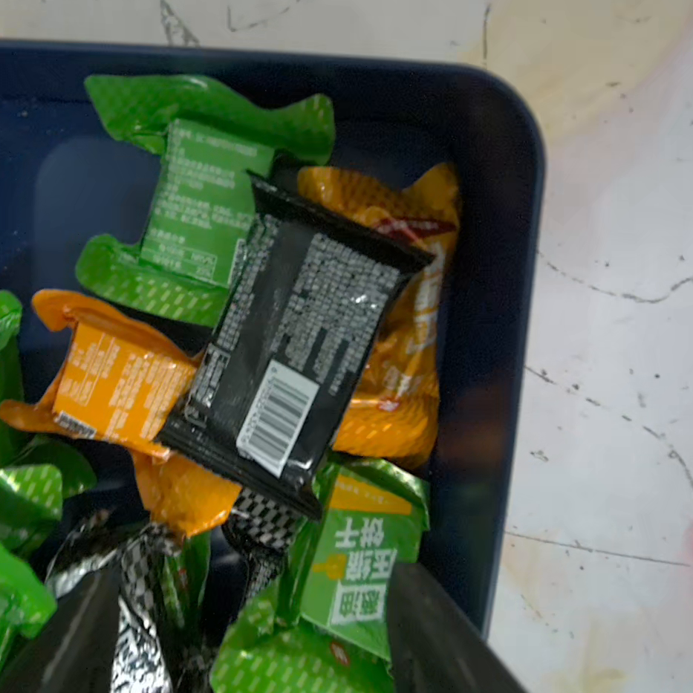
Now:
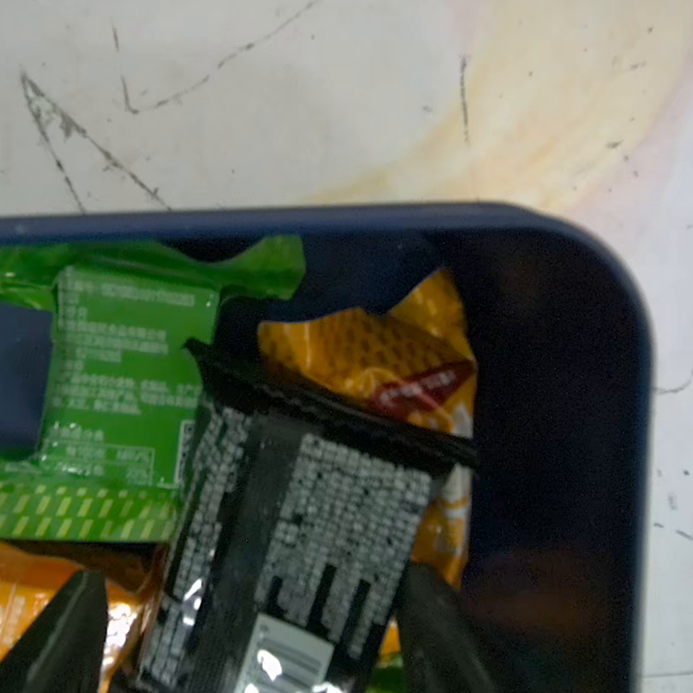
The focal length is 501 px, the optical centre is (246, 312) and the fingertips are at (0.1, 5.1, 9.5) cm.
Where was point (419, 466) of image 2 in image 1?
[392, 264]
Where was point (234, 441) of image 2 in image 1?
[268, 235]
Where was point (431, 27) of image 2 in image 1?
out of view
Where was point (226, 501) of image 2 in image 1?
[259, 277]
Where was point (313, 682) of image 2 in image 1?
[302, 411]
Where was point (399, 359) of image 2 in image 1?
[397, 208]
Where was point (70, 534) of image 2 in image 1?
[154, 310]
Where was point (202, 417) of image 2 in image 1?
[251, 233]
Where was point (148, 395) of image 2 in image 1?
[217, 216]
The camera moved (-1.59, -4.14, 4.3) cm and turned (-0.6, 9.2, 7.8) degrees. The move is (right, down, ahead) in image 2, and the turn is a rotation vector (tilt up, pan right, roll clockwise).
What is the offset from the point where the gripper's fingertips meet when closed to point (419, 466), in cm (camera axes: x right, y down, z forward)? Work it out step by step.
In image 1: (392, 264)
Lens distortion: small
Without the rotation = (392, 264) rotated by (0.6, -9.2, -7.8) degrees = (300, 247)
Disparity in y = 247 − 466 = -219 px
Pixels from centre = 247 − 312 = -65 px
Depth = (focal length × move down − pixels from centre × move ahead) ÷ disparity = (501 × (-4.14) − (-65) × 4.3) ÷ (-219) = (-2074.14 − (-279.5)) ÷ (-219) = -1794.64 ÷ (-219) = 8.2 cm
Right of the camera = (x − centre x) × depth ÷ focal length = (419 − 246) × 8.2 ÷ 501 = 2.8 cm
Down from the camera = (y − centre y) × depth ÷ focal length = (466 − 312) × 8.2 ÷ 501 = 2.5 cm
From the fingertips = (right, down, depth) − fingertips = (2.8, 2.5, 8.2) − (0.1, 5.1, 9.5) = (2.7, -2.6, -1.3) cm
Is that point where the fingertips would close? no
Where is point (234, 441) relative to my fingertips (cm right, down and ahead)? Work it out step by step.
In image 1: (268, 235)
Lens distortion: small
Without the rotation = (268, 235) rotated by (0.6, -9.2, -7.8) degrees = (176, 232)
Disparity in y = 232 − 441 = -209 px
Pixels from centre = 232 − 312 = -80 px
Depth = (focal length × move down − pixels from centre × move ahead) ÷ disparity = (501 × (-4.14) − (-80) × 4.3) ÷ (-209) = (-2074.14 − (-344)) ÷ (-209) = -1730.14 ÷ (-209) = 8.3 cm
Right of the camera = (x − centre x) × depth ÷ focal length = (234 − 246) × 8.3 ÷ 501 = -0.2 cm
Down from the camera = (y − centre y) × depth ÷ focal length = (441 − 312) × 8.3 ÷ 501 = 2.1 cm
From the fingertips = (right, down, depth) − fingertips = (-0.2, 2.1, 8.3) − (0.1, 5.1, 9.5) = (-0.3, -3.0, -1.2) cm
Is that point where the fingertips would close? no
